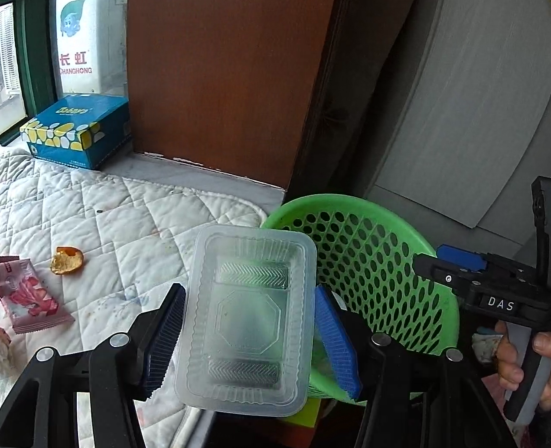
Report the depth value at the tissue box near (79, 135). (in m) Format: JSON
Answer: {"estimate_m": 0.323}
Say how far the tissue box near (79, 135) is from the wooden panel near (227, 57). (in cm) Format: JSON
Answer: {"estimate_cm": 26.1}
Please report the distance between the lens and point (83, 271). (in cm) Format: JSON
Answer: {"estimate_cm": 25.9}
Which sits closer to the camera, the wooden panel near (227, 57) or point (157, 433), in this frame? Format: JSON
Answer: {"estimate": "point (157, 433)"}
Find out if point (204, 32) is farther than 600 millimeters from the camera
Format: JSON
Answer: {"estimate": false}
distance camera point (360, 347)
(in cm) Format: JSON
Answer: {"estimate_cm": 7.6}
